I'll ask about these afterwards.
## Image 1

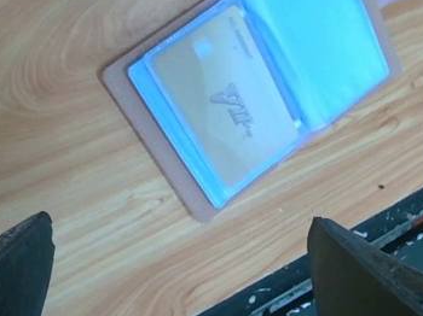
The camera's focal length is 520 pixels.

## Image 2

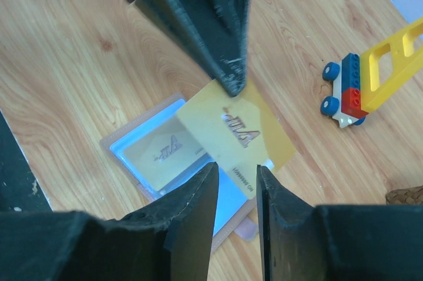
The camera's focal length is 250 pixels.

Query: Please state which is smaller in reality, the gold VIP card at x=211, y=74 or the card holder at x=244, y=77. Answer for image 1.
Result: The gold VIP card.
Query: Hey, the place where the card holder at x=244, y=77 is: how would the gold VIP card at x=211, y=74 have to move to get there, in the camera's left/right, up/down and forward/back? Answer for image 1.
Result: Right 1.8cm, then down 0.1cm, then forward 0.7cm.
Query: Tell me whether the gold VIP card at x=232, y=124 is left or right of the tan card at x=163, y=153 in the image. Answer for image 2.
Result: Right.
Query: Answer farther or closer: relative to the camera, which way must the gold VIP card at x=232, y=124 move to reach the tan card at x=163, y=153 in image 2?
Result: Farther.
